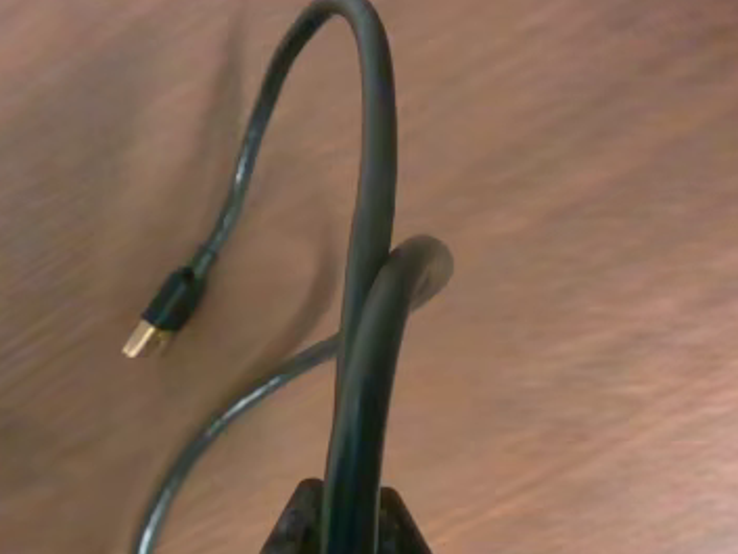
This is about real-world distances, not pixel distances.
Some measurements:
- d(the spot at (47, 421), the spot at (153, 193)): 0.09m
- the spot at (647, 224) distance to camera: 0.20m
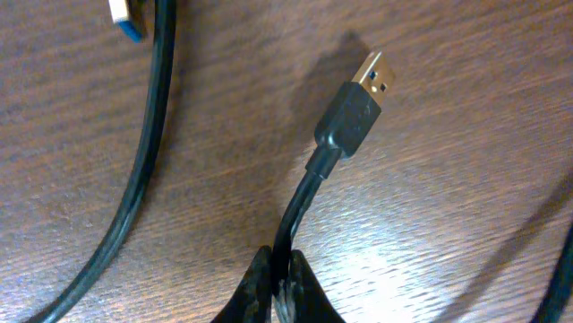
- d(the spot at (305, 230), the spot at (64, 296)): 0.09m
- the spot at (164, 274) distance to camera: 0.10m
